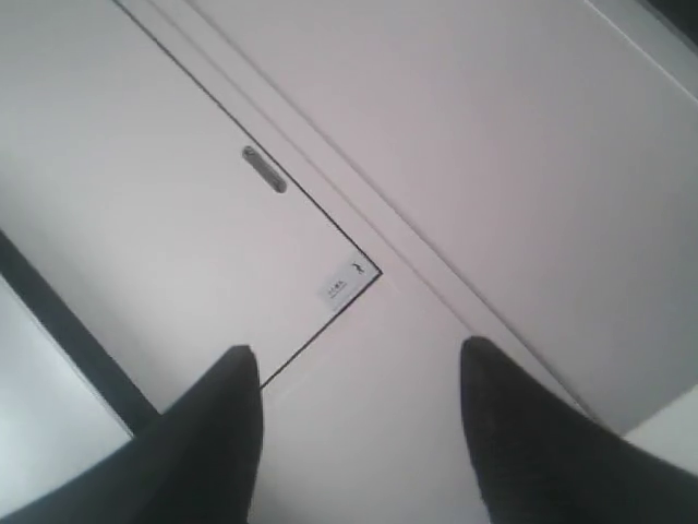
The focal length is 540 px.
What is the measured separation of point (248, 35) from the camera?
74.8cm

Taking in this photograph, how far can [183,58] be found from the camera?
769 mm

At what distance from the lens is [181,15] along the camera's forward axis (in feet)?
2.493

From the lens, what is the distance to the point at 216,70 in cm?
76.2

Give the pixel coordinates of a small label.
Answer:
(346, 281)

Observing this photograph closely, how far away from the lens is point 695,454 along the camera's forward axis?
20.99 inches

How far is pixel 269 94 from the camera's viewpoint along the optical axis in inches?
29.40
